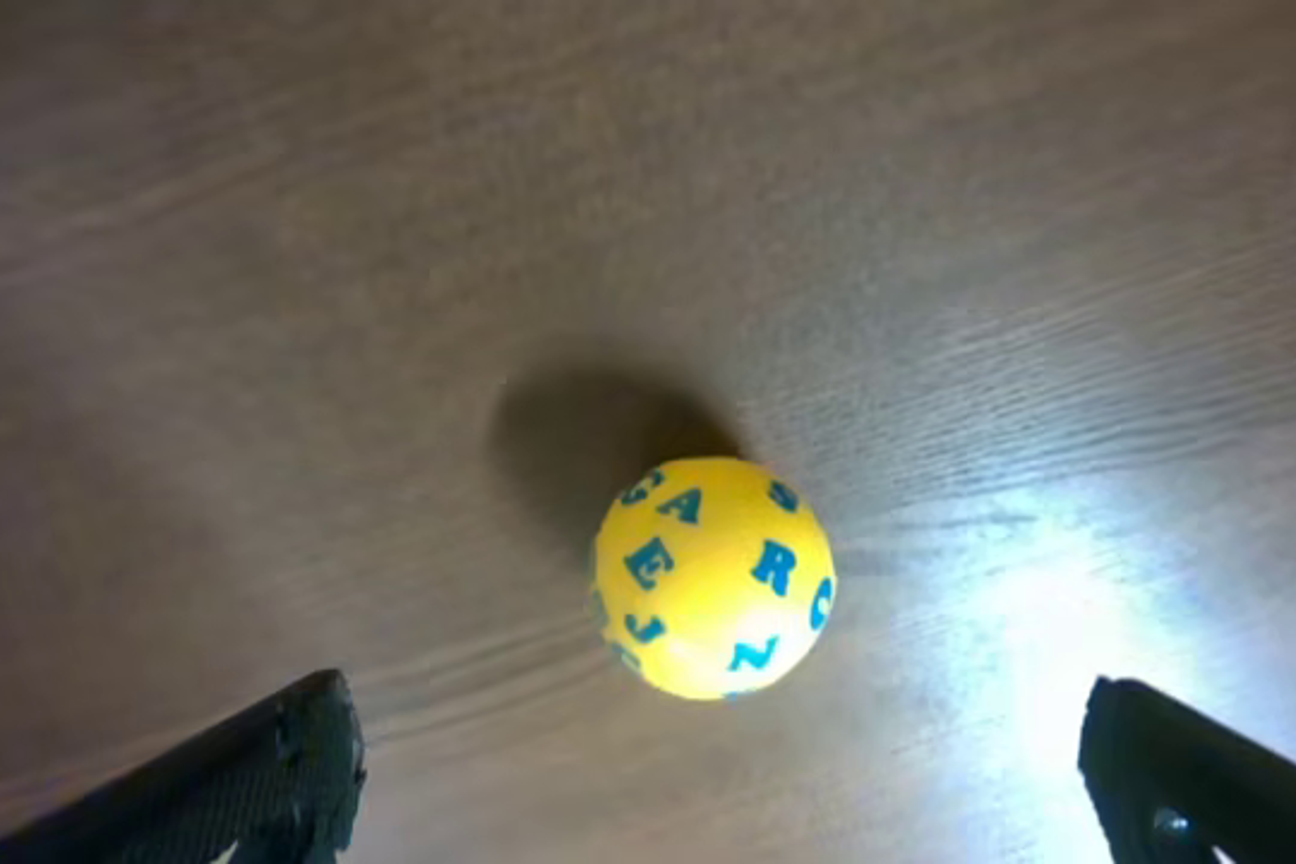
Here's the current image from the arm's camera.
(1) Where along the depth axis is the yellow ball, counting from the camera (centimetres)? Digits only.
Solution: 18.8
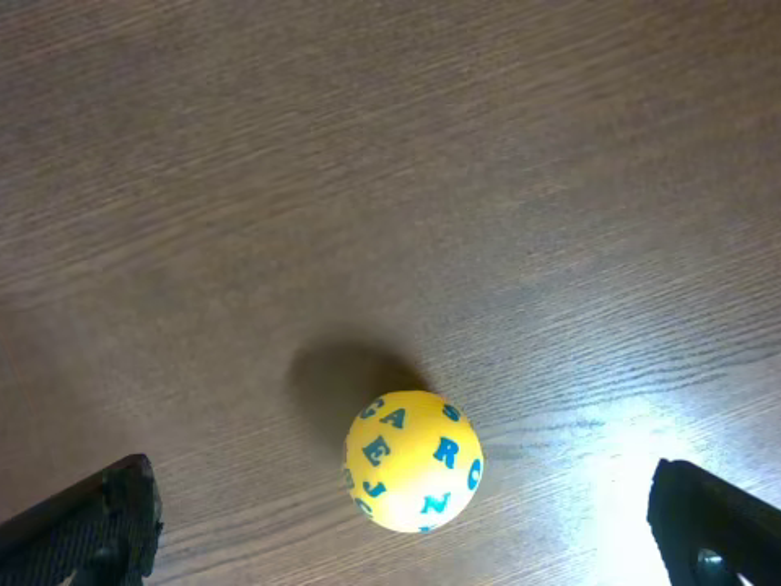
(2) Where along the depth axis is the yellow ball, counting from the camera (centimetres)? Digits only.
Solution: 22.7
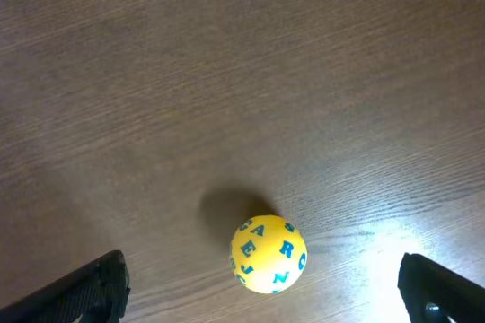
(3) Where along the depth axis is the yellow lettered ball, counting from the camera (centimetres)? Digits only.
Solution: 22.7
